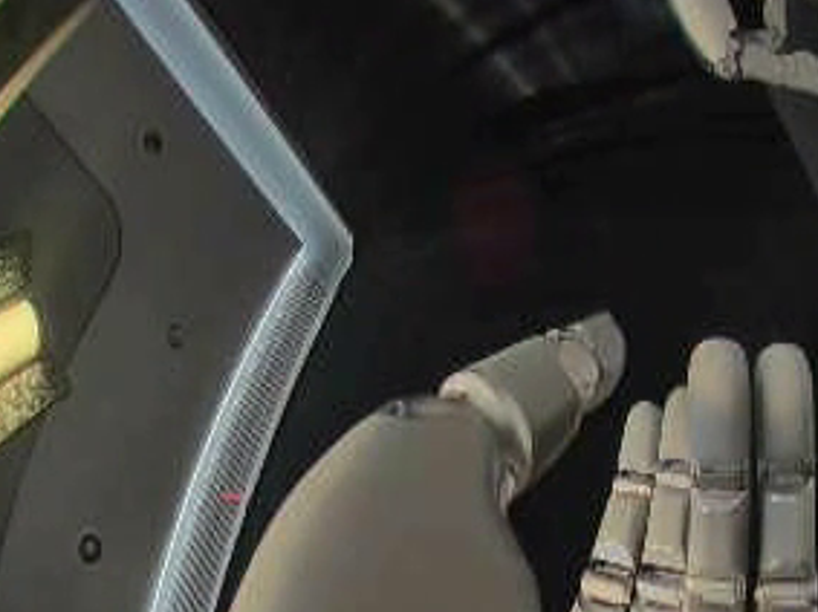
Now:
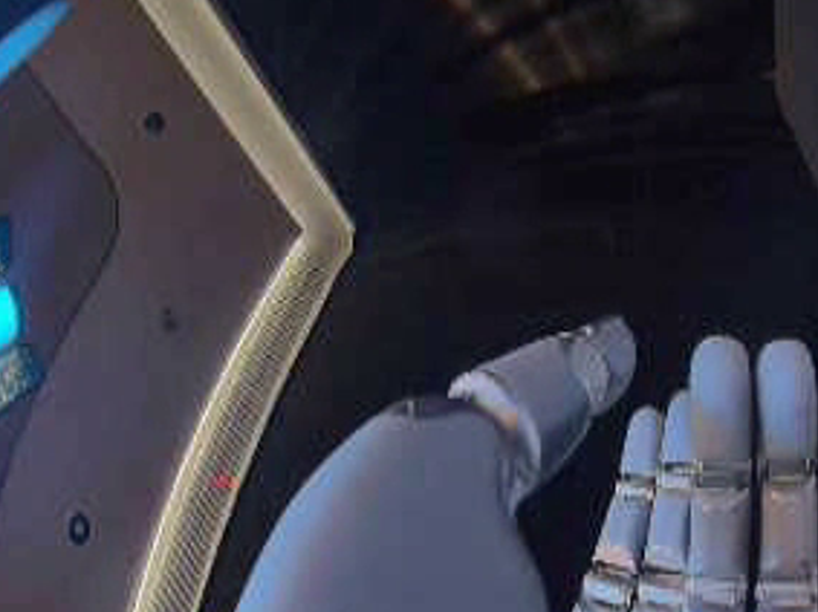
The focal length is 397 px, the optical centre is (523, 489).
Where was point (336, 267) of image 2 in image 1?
[336, 279]
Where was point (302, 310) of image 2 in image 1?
[303, 323]
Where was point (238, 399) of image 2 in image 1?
[243, 414]
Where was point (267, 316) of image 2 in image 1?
[269, 330]
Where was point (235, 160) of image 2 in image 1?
[233, 177]
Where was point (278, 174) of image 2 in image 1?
[276, 189]
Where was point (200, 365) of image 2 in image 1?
[205, 381]
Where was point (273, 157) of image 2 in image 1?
[270, 172]
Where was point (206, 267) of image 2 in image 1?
[207, 284]
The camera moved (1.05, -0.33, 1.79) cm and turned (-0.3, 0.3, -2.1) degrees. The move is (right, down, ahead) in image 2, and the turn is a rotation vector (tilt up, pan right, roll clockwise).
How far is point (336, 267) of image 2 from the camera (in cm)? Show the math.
Match in image 1: (336, 279)
Lens distortion: too large to triangulate
Estimated depth ≈ 153.6 cm
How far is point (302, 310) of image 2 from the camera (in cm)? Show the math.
Match in image 1: (303, 323)
Lens distortion: too large to triangulate
Estimated depth ≈ 144.8 cm
